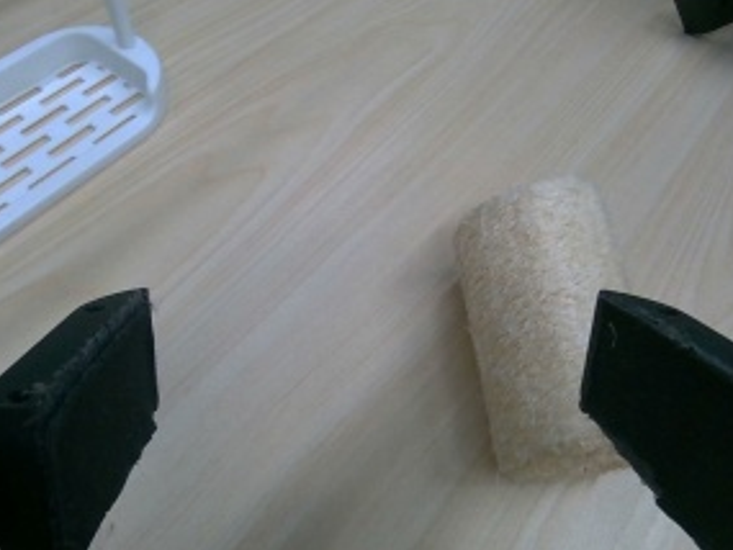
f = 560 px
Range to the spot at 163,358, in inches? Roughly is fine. 7
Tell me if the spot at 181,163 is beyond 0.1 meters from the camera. yes
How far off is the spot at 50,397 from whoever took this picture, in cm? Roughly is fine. 6
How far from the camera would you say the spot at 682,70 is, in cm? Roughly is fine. 29
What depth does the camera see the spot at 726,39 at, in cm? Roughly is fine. 31
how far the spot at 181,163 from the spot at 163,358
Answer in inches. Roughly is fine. 3
